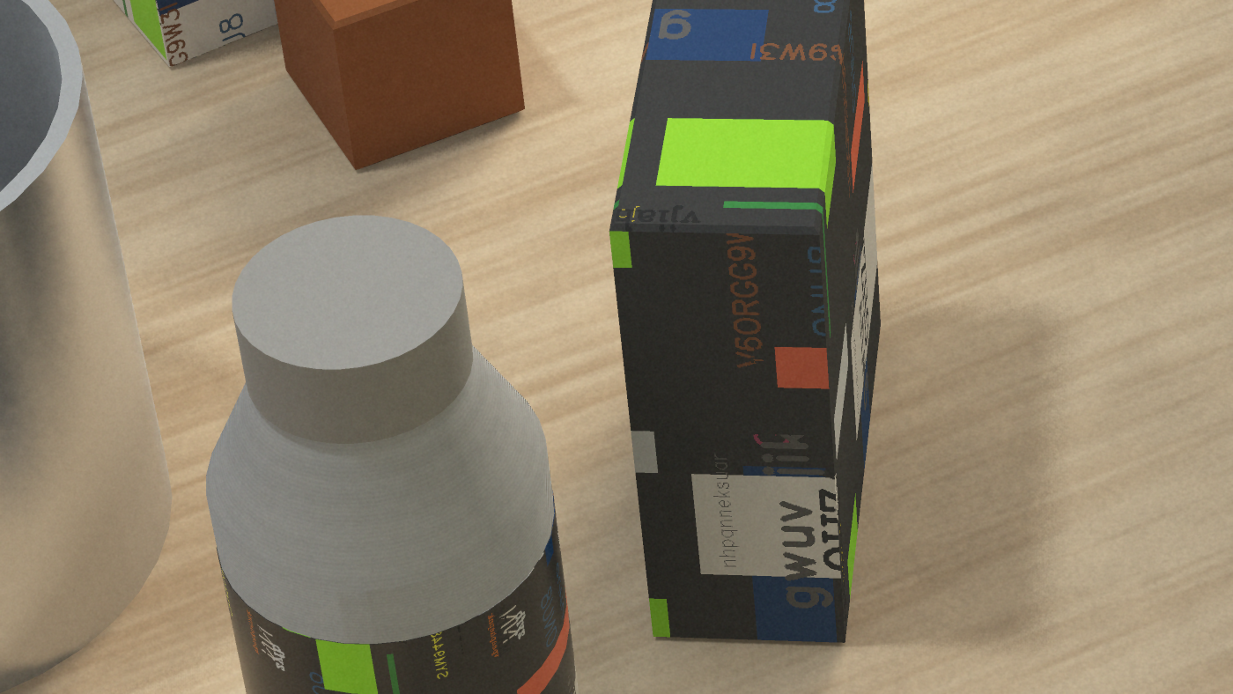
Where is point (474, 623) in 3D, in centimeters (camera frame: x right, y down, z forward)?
(-1.9, 3.7, 54.8)

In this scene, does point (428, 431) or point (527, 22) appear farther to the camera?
point (527, 22)

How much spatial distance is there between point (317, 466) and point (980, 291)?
0.176 m

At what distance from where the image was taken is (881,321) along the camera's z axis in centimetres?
67.6

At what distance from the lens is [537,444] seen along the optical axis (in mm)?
553

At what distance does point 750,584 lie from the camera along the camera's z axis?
61.6cm

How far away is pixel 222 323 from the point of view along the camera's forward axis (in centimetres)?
68.8

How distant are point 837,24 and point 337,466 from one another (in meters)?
0.113

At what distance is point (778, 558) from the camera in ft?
2.006

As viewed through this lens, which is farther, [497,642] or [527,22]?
[527,22]

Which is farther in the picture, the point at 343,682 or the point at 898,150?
the point at 898,150

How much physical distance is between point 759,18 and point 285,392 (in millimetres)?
111

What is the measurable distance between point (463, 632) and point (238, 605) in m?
0.032

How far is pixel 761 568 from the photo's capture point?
0.613m

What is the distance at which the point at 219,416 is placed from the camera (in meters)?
0.672

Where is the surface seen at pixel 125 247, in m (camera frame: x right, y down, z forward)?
(-0.084, -0.017, 0.705)

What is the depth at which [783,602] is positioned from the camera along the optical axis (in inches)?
24.32

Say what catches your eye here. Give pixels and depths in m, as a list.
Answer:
- box (749, 313): 0.579 m
